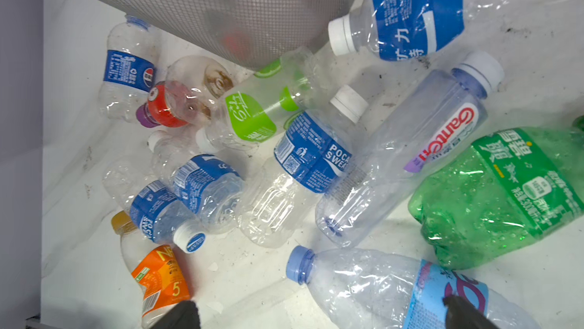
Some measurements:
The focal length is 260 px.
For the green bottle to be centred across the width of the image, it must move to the left.
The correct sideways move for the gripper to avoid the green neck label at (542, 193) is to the left.
